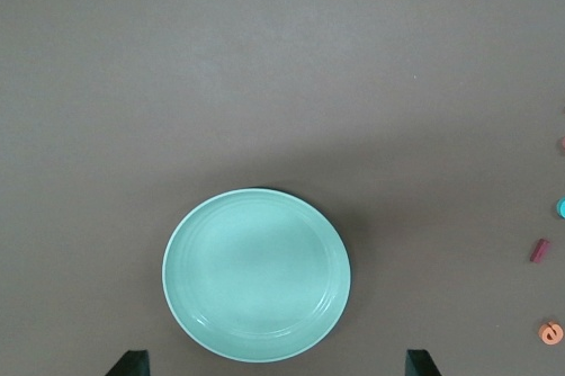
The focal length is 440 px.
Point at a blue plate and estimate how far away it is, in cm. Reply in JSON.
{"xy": [256, 266], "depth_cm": 47.7}
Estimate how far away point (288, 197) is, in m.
0.439
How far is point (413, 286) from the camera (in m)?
0.494
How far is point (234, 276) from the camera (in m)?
0.479
